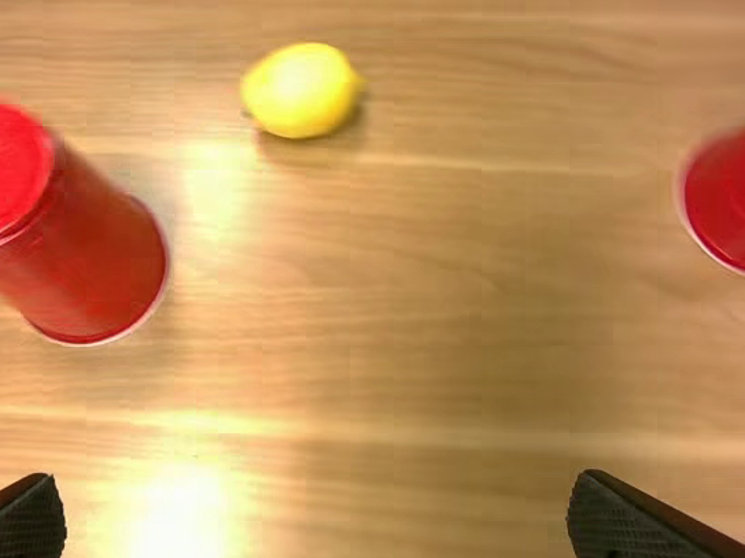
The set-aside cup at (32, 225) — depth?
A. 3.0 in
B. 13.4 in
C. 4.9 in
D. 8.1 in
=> D
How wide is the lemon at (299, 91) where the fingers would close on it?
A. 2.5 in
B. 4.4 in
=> A
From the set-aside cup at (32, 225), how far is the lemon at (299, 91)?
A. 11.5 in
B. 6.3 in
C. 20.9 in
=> B
